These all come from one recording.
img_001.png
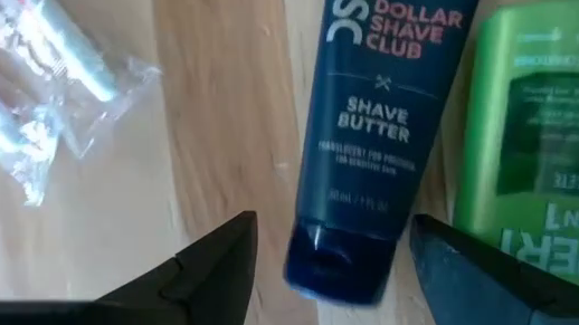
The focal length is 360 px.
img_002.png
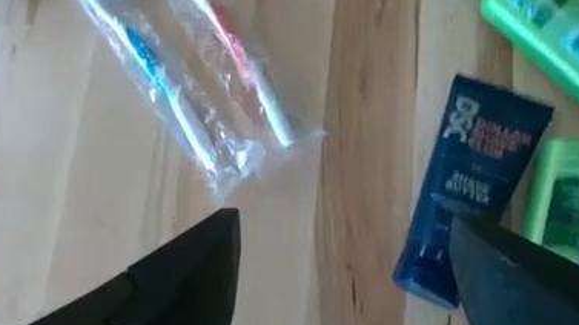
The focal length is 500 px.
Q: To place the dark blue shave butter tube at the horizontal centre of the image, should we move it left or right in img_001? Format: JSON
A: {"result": "left"}
